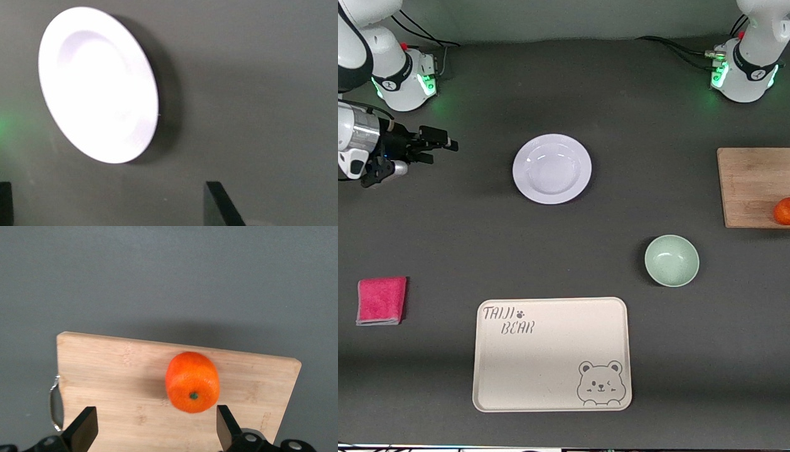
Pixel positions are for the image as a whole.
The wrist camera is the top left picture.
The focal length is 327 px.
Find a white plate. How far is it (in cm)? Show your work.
Location: (97, 84)
Edge pixels: (62, 13), (135, 158)
Apparent span = sqrt((135 - 62)^2 + (158 - 13)^2) = 162 px
Physical span: about 21.5 cm
Distance from the camera = focal length * physical span / apparent span = 327 * 21.5 / 162 = 43.4 cm
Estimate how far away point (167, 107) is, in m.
0.41
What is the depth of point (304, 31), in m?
0.29
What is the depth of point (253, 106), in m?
0.34
